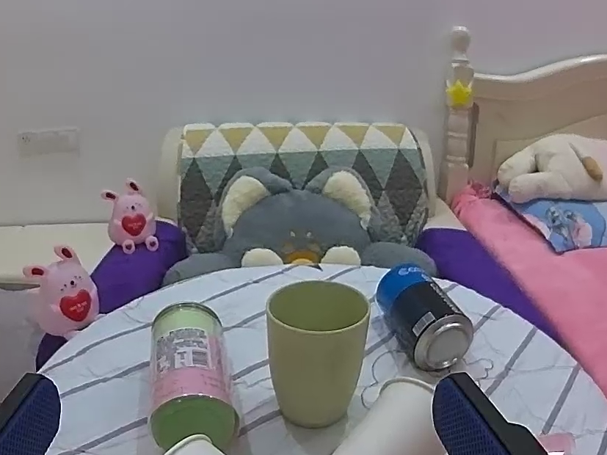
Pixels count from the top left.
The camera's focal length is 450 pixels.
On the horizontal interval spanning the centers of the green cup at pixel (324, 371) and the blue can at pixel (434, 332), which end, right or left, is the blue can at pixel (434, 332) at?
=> right
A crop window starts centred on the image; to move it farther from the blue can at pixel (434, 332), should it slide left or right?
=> left
